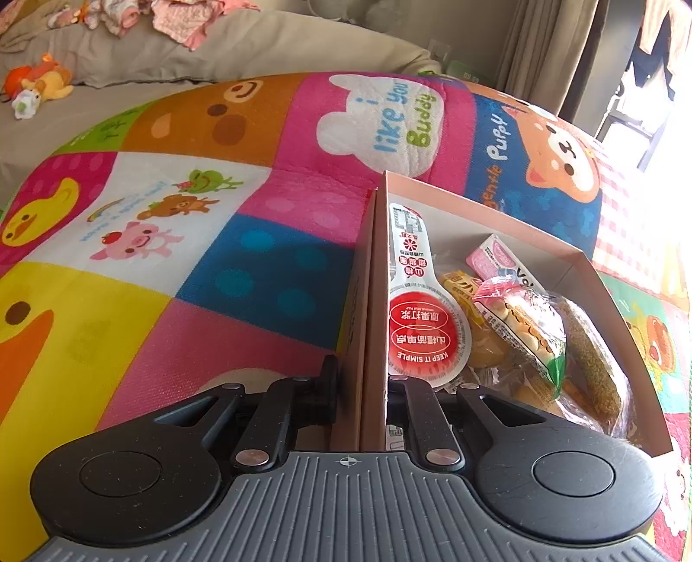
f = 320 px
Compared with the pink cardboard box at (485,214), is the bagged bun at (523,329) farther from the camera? no
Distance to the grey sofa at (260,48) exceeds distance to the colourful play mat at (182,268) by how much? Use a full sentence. The grey sofa at (260,48) is farther from the camera than the colourful play mat at (182,268) by 54.2 cm.
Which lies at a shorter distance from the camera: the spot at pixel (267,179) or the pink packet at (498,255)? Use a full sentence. Comparing the spot at pixel (267,179) with the pink packet at (498,255), the nearer to the camera is the pink packet at (498,255).
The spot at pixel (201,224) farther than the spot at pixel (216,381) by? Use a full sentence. The front-to-back separation from the spot at pixel (216,381) back to the spot at pixel (201,224) is 8.2 cm.
